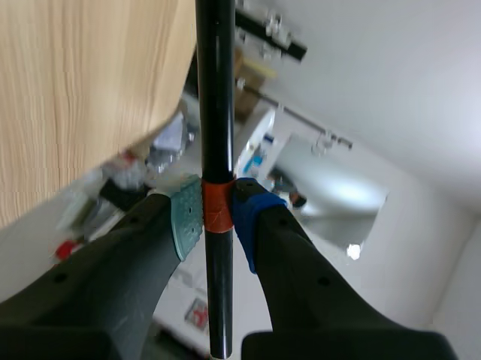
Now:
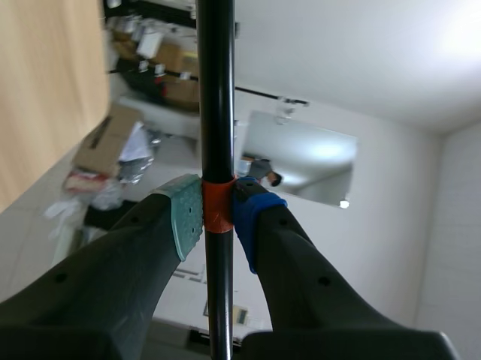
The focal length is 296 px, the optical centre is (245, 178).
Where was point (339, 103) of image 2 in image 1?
[379, 150]
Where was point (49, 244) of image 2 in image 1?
[62, 205]
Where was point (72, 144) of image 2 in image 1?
[132, 138]
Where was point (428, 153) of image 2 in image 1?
[456, 226]
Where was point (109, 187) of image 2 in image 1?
[134, 167]
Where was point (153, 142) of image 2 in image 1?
[188, 136]
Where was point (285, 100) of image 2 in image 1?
[331, 136]
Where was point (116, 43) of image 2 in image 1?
hidden
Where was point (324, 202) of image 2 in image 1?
[334, 242]
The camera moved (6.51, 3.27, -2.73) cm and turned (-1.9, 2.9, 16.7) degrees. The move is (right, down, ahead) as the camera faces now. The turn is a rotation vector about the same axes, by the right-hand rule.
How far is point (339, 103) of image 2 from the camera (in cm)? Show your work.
In image 1: (379, 150)
Lens distortion: small
Corrected for the turn = (379, 150) rotated by (1.9, -2.9, -16.7) degrees = (347, 106)
Shift in x = 347 − 339 = 8 px, too small to triangulate
Estimated depth ≈ 234.7 cm
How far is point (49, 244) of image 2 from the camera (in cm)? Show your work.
In image 1: (62, 205)
Lens distortion: small
Corrected for the turn = (62, 205) rotated by (1.9, -2.9, -16.7) degrees = (57, 251)
Shift in x = 57 − 49 = 8 px, too small to triangulate
Estimated depth ≈ 171.8 cm
